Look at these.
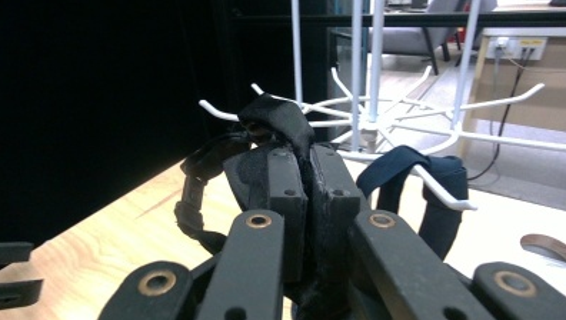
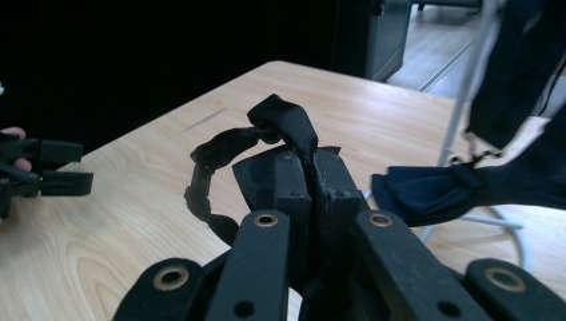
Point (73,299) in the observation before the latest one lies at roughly 33.8 cm from the camera.
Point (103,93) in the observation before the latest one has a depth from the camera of 102.1 cm.
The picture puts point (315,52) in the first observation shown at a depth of 139.8 cm.
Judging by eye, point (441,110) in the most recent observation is 40.4 cm from the camera.
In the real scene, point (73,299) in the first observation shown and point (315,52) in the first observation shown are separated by 129.5 cm, point to point.
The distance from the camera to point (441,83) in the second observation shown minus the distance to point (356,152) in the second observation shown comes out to 149.0 cm.
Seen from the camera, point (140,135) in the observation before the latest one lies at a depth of 118.1 cm.
